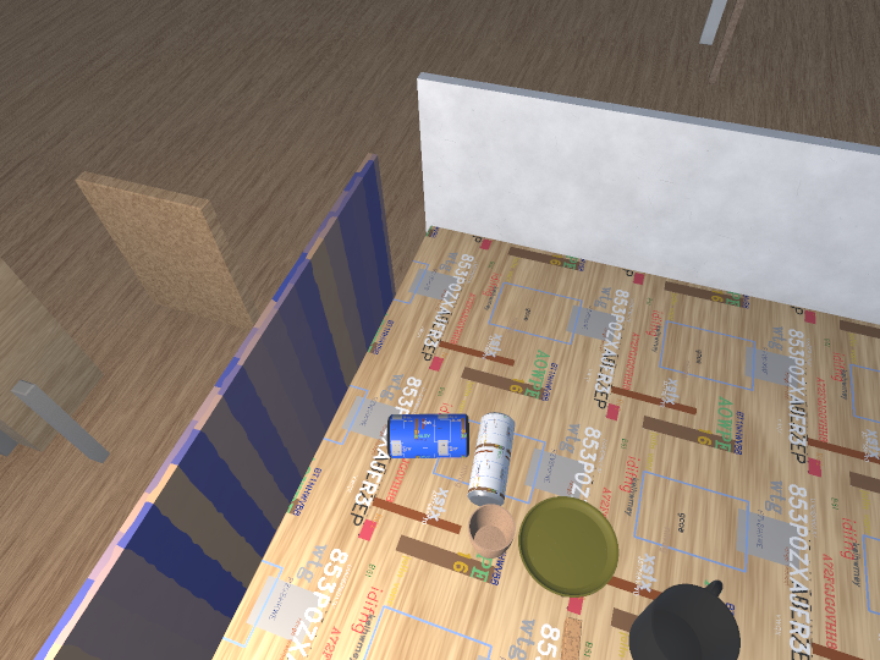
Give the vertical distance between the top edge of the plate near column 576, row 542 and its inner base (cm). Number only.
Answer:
0.9
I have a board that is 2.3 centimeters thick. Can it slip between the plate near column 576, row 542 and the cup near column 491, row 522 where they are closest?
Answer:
No
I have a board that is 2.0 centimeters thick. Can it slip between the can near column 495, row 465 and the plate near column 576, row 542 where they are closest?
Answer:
Yes
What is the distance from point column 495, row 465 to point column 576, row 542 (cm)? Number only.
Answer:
15.3
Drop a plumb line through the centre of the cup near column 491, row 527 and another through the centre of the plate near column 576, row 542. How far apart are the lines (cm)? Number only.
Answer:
10.8
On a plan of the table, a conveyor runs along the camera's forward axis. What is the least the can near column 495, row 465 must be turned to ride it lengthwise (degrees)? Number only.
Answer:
13
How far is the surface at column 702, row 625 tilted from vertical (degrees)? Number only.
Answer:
1
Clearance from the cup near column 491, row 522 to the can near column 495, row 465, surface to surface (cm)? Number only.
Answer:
1.5
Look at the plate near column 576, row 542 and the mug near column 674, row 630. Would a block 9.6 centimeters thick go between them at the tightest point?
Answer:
No
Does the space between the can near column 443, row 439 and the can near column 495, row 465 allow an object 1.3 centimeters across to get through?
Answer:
No
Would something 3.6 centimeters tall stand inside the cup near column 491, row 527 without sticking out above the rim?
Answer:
Yes
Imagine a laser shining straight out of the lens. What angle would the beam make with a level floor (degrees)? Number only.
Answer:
53
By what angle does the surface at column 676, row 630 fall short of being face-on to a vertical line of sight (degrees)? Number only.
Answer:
0
